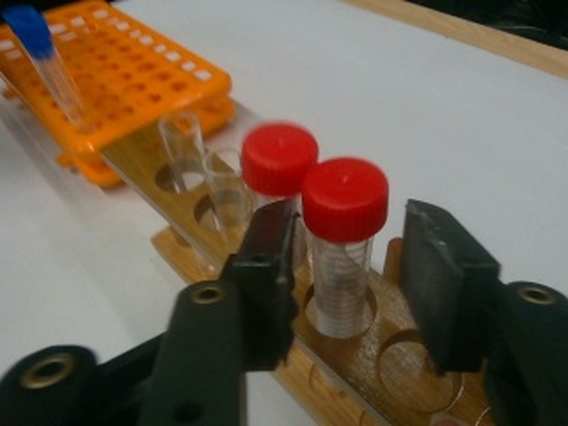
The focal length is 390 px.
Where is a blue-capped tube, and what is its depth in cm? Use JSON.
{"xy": [27, 22], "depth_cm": 19.9}
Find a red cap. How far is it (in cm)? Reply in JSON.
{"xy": [345, 185], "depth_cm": 7.7}
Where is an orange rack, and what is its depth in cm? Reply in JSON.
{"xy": [142, 77], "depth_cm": 29.6}
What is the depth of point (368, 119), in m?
0.33
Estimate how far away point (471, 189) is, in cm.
26.8
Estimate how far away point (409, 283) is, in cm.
9.7
